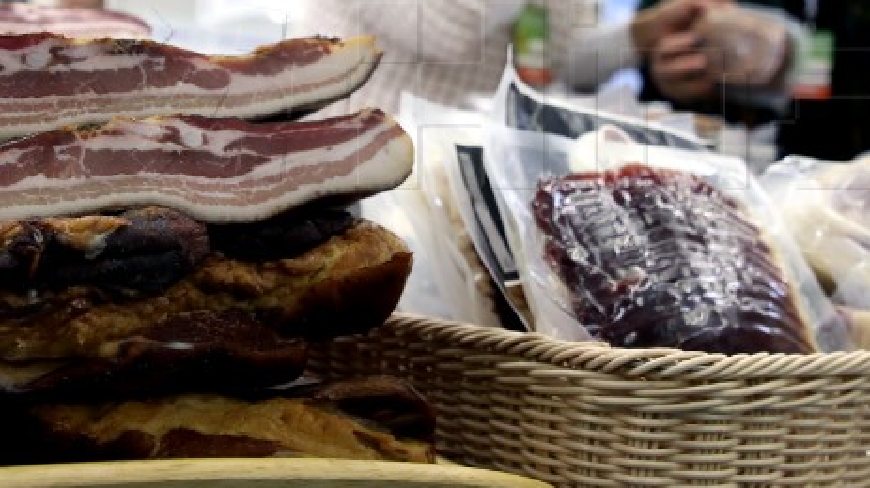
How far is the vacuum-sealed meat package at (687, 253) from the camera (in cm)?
81.1
